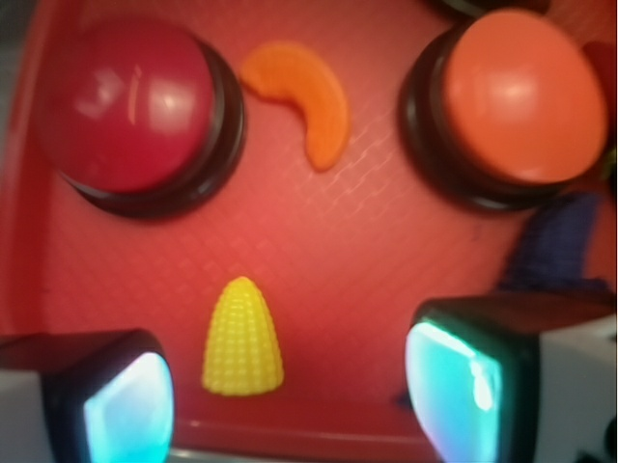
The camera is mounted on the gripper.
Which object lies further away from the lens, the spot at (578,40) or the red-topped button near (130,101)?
The spot at (578,40).

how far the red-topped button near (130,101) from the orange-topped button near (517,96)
0.141 m.

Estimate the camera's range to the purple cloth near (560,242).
0.127 m.

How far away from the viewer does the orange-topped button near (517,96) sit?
0.111 m.

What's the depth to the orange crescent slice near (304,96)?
0.135 m.

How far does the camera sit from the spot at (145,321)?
0.140 m.

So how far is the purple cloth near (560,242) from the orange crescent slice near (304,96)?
0.125 m.

